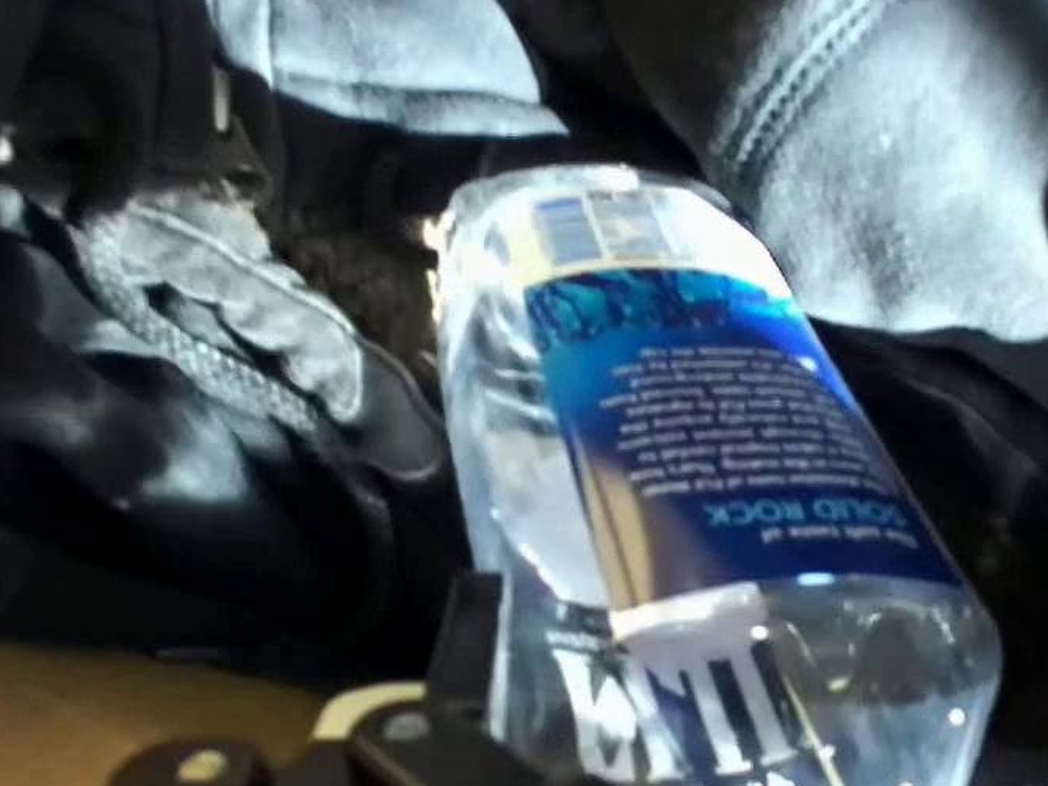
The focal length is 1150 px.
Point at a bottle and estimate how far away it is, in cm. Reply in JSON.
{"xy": [749, 667], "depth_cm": 14.0}
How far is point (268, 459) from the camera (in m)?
0.237
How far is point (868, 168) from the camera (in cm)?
20.3
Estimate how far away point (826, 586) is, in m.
0.142
